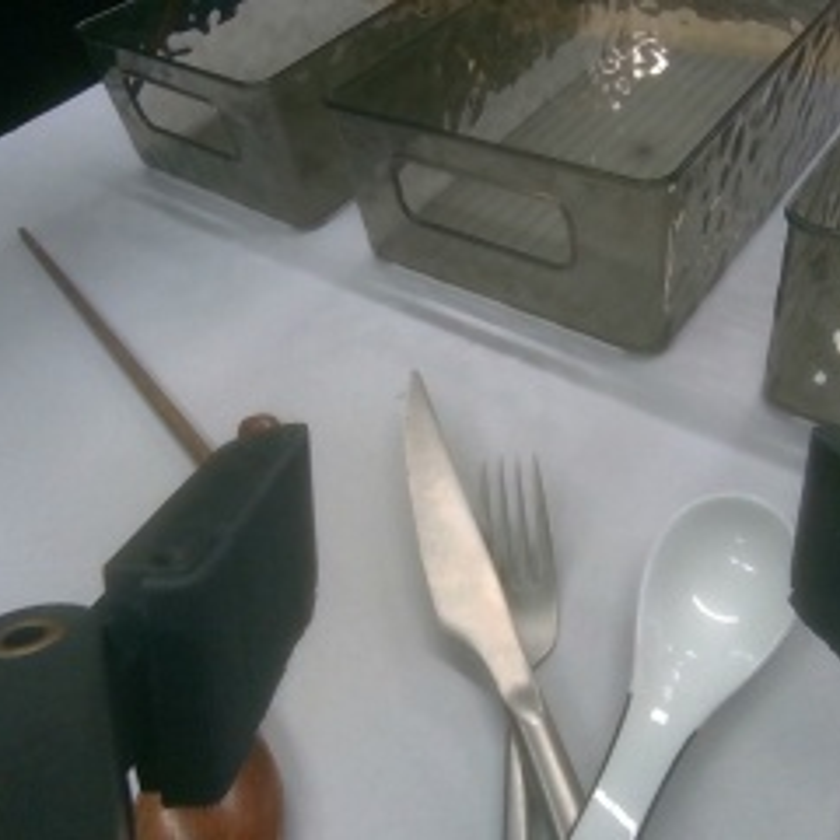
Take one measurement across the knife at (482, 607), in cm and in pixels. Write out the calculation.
Real span ≈ 2.0 cm
Opposite edges: (441, 624), (507, 598)
Apparent span = √((507 - 441)² + (624 - 598)²) = 71 px
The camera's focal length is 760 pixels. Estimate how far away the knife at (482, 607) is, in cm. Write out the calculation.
Distance from the camera = focal length × real span / apparent span = 760 × 2.0 / 71 = 21.4 cm
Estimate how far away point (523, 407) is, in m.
0.283
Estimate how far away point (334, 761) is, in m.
0.207
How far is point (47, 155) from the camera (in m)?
0.475
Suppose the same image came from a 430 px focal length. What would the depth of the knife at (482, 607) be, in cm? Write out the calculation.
Distance from the camera = focal length × real span / apparent span = 430 × 2.0 / 71 = 12.1 cm
